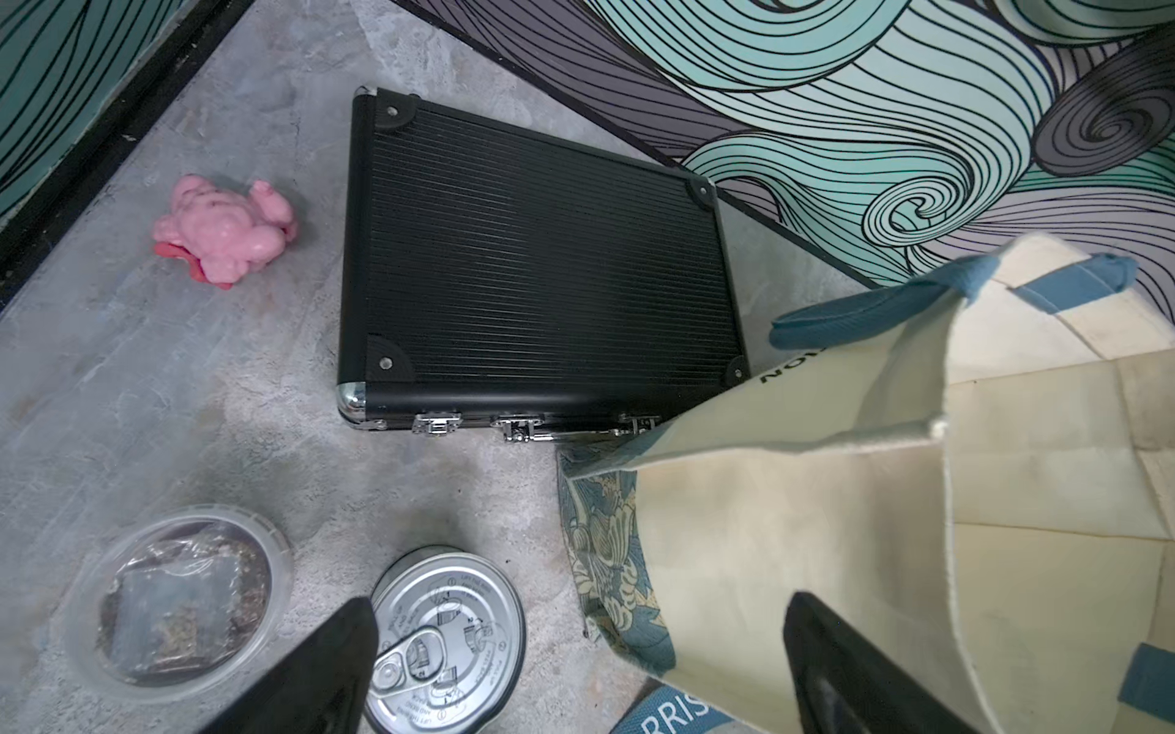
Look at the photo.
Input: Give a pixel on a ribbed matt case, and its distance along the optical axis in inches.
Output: [540, 273], 11 in
